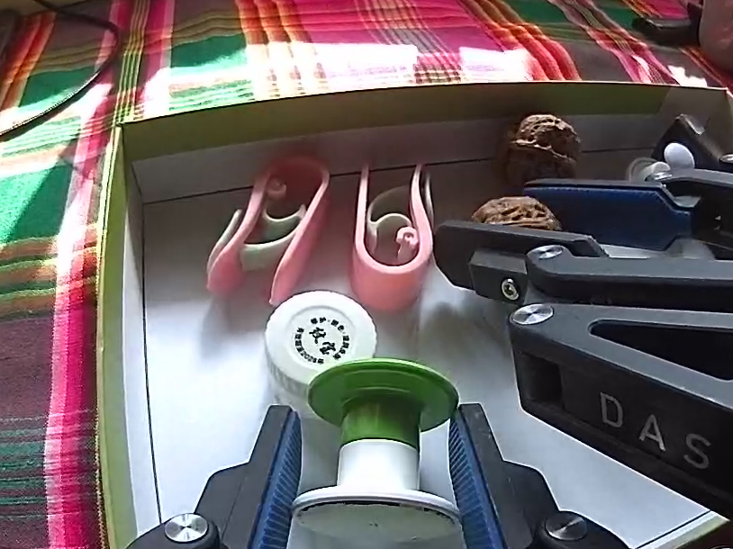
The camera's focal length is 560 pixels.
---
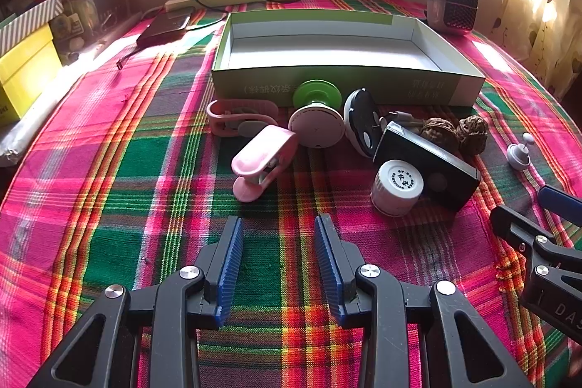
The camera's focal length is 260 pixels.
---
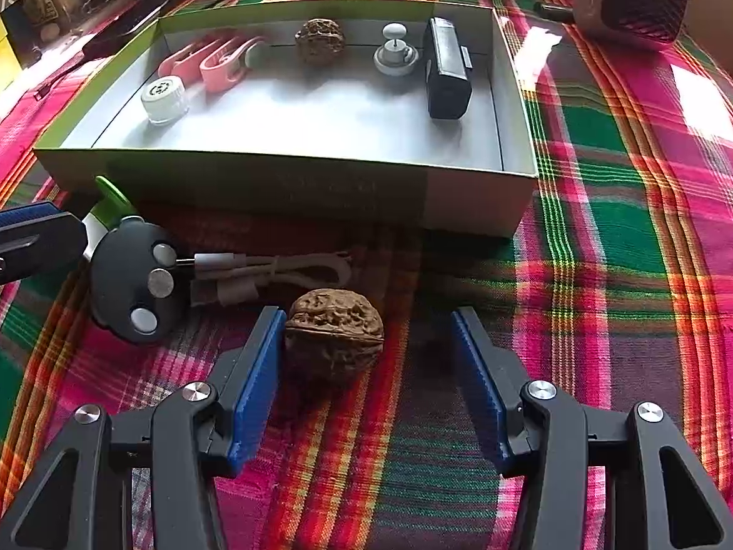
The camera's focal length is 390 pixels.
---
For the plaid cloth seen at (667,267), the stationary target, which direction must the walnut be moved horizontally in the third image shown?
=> Right
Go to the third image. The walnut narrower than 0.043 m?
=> Yep
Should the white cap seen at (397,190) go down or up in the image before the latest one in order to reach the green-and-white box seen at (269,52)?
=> Up
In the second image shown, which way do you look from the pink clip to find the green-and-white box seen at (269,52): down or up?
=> Up
